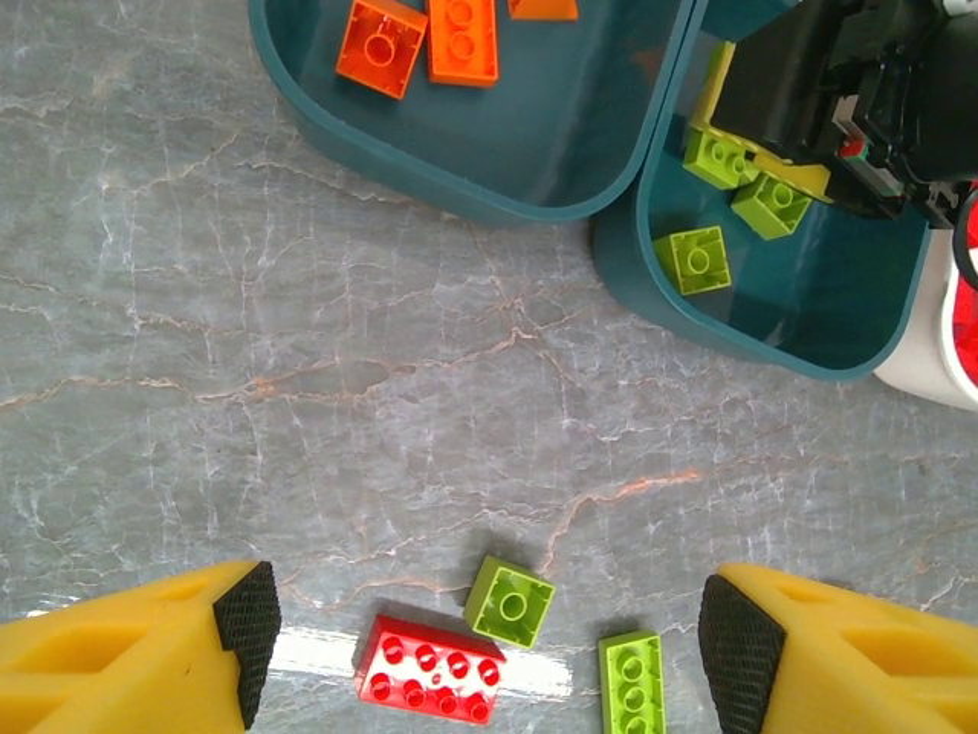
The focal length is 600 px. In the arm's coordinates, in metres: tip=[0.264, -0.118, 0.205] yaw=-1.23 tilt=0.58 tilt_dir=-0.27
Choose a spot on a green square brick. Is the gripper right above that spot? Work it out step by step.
Green square brick: pixel (508, 604)
Going straight down, the gripper lands at: (344, 452)
Gap right in the picture ~ 0.074 m
Gap up in the picture ~ -0.074 m
Picture right, in the arm's axes = (cos(yaw), sin(yaw)) = (cos(-1.23), sin(-1.23)) = (0.334, -0.942)
Picture up, in the arm's axes = (-sin(yaw), cos(yaw)) = (0.942, 0.334)
Move = gap right * picture right + gap up * picture up = 0.074 * (0.334, -0.942) + (-0.074) * (0.942, 0.334) = (-0.045, -0.094) m
New position = tip + move = (0.264, -0.118) + (-0.045, -0.094) = (0.219, -0.212) m
Length of the move = sqrt((-0.045)**2 + (-0.094)**2) = 0.104 m
Lined up (within 0.02 m)? 0.104 >= 0.02, so no
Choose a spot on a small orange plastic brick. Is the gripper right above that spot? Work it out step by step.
Small orange plastic brick: pixel (385, 29)
Going straight down, the gripper lands at: (344, 452)
Gap right in the picture ~ 0.015 m
Gap up in the picture ~ 0.186 m
Picture right, in the arm's axes = (cos(yaw), sin(yaw)) = (cos(-1.23), sin(-1.23)) = (0.334, -0.942)
Picture up, in the arm's axes = (-sin(yaw), cos(yaw)) = (0.942, 0.334)
Move = gap right * picture right + gap up * picture up = 0.015 * (0.334, -0.942) + 0.186 * (0.942, 0.334) = (0.180, 0.048) m
New position = tip + move = (0.264, -0.118) + (0.180, 0.048) = (0.444, -0.070) m
Length of the move = sqrt(0.180**2 + 0.048**2) = 0.186 m
Lined up (within 0.02 m)? 0.186 >= 0.02, so no
